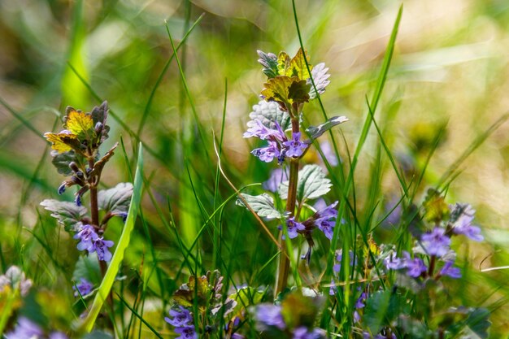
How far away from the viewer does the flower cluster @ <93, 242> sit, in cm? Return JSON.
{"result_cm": 45.5}
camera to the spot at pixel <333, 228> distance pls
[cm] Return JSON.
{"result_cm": 46.9}
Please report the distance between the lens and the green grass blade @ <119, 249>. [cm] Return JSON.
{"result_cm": 45.1}
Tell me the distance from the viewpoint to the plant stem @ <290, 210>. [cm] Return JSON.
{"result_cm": 45.9}
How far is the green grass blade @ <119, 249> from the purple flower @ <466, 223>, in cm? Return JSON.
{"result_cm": 15.5}
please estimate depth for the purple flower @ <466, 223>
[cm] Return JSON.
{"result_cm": 40.8}
